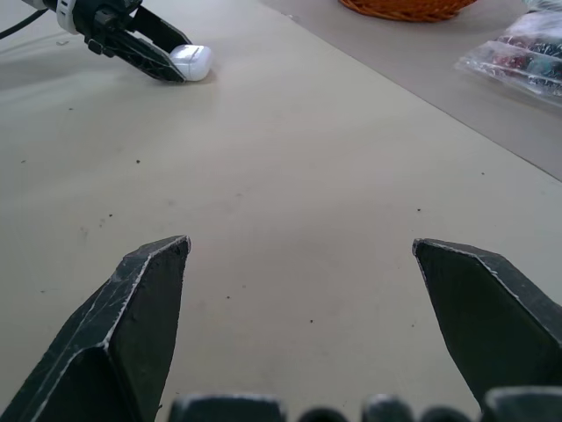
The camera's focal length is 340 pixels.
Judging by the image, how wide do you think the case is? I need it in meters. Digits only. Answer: 0.036
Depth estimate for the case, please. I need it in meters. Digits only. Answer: 0.335
